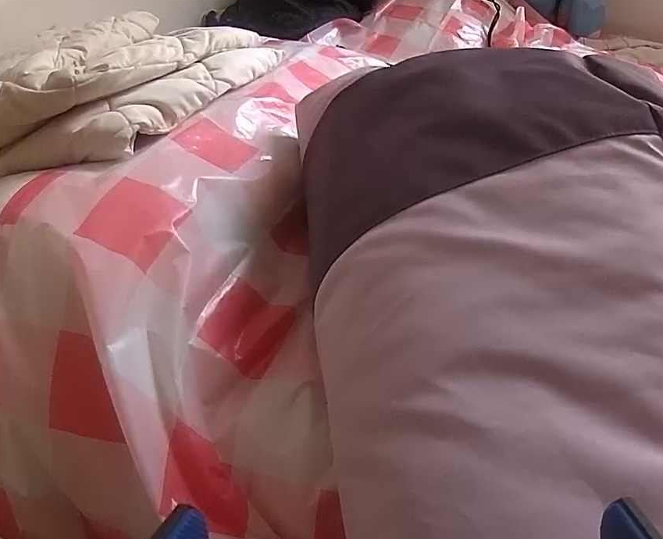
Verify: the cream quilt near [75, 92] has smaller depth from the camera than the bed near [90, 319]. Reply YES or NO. NO
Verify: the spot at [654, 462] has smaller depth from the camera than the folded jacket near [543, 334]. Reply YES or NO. YES
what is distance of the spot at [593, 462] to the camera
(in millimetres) 136 mm
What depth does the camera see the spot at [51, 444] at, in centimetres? 24.6 cm
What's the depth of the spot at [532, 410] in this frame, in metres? 0.153 m
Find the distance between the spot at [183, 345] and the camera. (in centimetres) 27.0 cm
